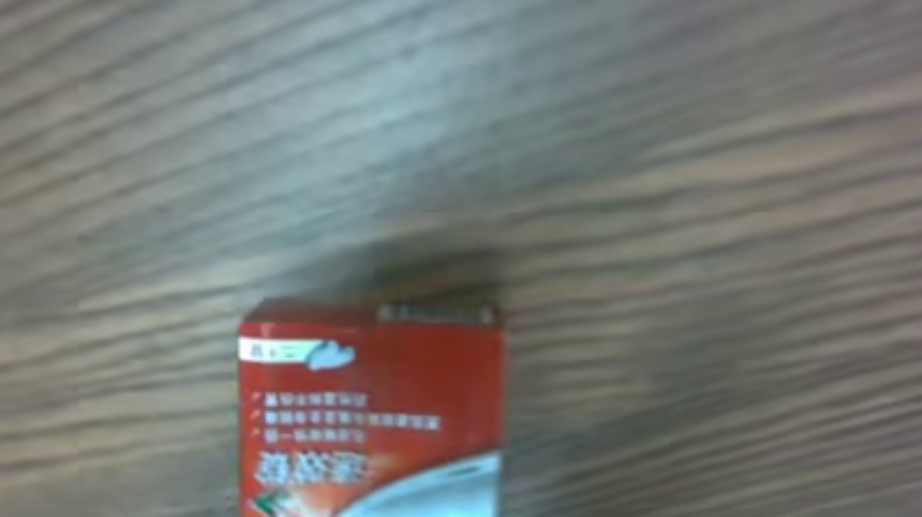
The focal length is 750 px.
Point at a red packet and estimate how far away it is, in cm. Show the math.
Location: (370, 379)
Endpoints: (241, 462), (498, 472)
Apparent span = √((498 - 241)² + (472 - 462)²) = 257 px
Real span ≈ 6.3 cm
Distance = focal length × real span / apparent span = 750 × 6.3 / 257 = 18.4 cm
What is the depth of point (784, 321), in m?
0.216
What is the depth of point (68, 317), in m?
0.230
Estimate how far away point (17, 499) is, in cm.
24.1
